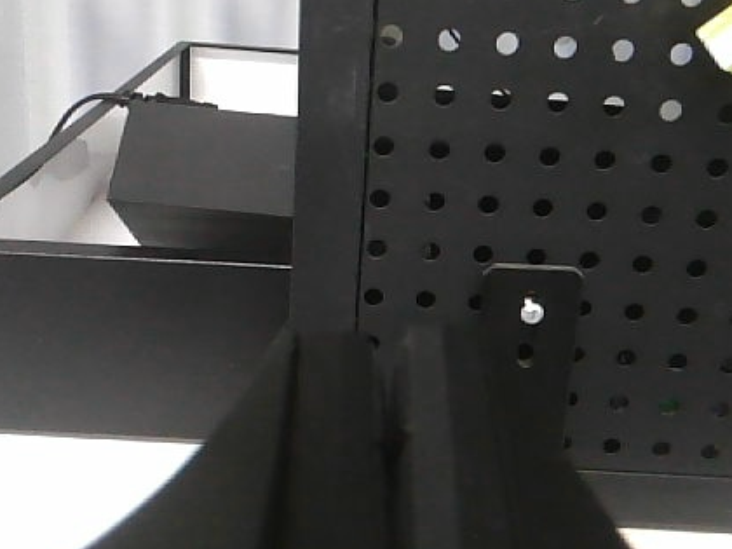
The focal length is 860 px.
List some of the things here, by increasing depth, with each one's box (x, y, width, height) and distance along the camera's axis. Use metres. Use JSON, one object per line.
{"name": "small black plastic bracket", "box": [483, 265, 99, 185], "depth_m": 0.253}
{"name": "black rectangular box", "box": [108, 99, 188, 164], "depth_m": 0.294}

